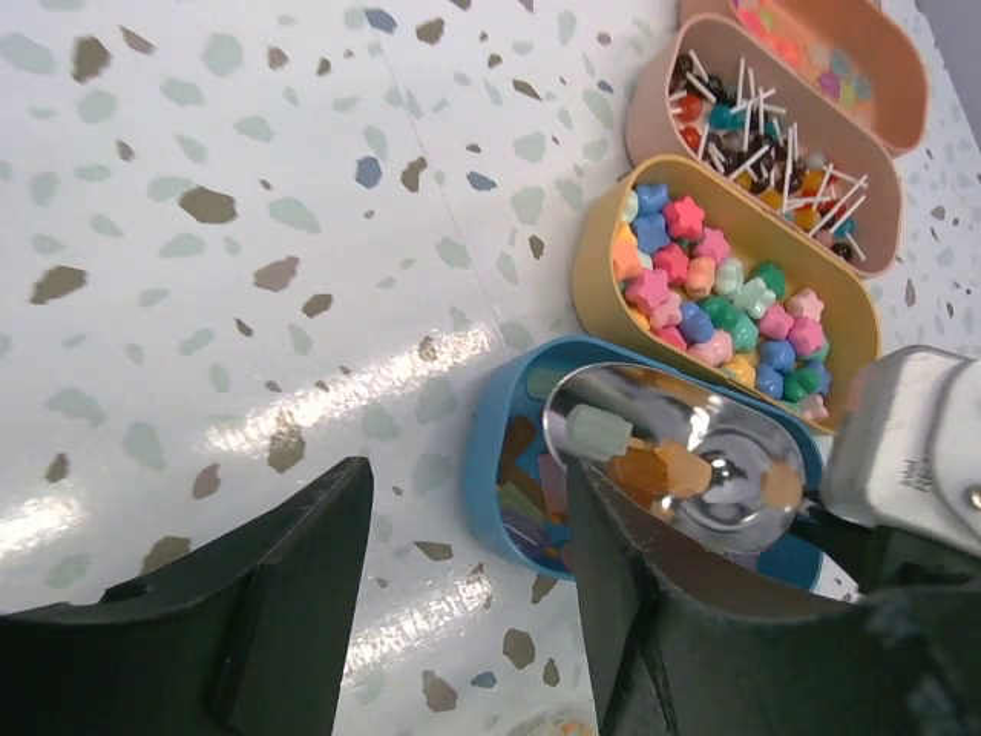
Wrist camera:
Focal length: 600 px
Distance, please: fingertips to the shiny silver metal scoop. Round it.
About 0.15 meters.
